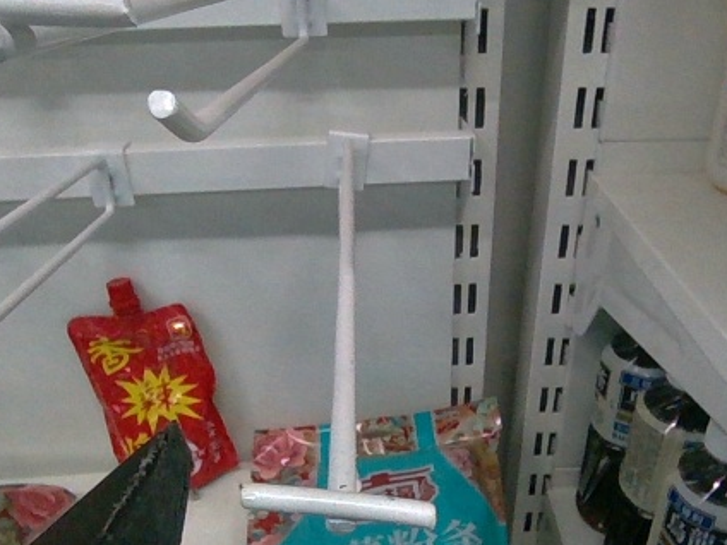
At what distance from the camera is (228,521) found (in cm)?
52.0

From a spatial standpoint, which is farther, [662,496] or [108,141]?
[108,141]

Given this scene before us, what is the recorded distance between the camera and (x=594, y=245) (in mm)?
469

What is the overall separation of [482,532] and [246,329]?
0.223 m

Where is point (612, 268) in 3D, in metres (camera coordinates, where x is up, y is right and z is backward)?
(0.002, 0.159, -0.431)

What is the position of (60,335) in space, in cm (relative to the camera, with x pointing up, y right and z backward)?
(-4.6, -22.0, -51.3)

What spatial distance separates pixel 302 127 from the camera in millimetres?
448

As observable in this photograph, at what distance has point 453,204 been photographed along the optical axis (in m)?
0.492

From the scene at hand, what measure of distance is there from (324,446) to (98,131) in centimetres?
28.7

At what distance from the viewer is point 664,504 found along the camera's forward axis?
1.286 feet

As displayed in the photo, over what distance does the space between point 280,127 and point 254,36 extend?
0.185 ft

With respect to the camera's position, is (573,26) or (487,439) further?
(487,439)

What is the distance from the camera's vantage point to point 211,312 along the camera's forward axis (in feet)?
1.672

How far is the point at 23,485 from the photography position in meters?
0.511

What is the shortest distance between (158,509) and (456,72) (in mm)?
401

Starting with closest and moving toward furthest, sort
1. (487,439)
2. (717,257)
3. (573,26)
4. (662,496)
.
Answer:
1. (717,257)
2. (662,496)
3. (573,26)
4. (487,439)

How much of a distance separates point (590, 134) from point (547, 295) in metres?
0.128

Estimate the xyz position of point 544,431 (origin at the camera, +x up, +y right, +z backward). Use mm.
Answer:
(-140, 158, -591)

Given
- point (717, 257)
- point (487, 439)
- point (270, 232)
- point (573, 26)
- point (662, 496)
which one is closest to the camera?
point (717, 257)

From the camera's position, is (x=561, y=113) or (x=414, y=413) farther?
(x=414, y=413)

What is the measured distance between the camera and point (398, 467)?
0.511 meters

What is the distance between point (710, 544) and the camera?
36.5 cm

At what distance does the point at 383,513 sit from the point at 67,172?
36.0cm
